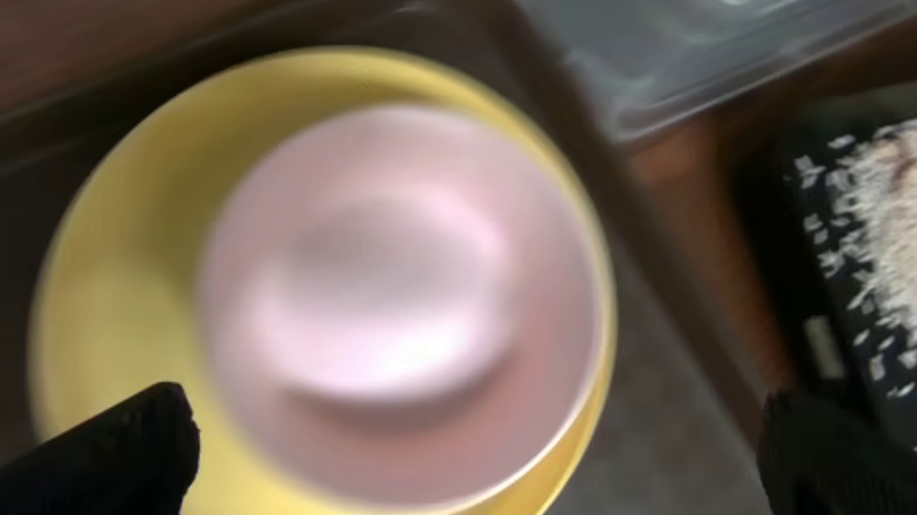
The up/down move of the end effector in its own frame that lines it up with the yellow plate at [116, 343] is 5.6 cm down.
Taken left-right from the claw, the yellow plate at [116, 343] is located 11.0 cm left.
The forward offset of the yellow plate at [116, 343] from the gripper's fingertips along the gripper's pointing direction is 8.7 cm.
